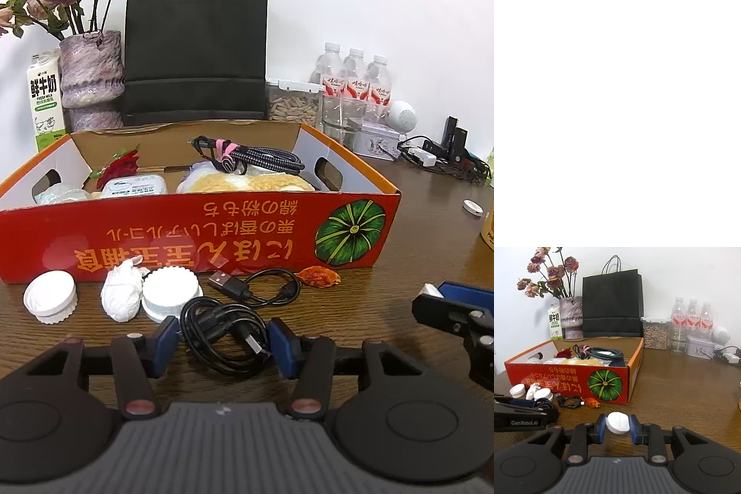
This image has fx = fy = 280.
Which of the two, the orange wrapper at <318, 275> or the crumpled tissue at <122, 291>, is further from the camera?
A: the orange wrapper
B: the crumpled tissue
A
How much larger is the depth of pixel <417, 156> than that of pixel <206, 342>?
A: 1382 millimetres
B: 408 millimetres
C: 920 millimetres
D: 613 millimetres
B
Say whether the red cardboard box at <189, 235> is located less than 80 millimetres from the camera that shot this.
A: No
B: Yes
A
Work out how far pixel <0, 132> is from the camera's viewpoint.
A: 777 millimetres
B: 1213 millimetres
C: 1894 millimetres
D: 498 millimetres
D
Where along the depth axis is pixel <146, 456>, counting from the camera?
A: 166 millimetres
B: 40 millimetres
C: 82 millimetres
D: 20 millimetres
B
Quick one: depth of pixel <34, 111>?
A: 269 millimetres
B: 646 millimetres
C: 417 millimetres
C
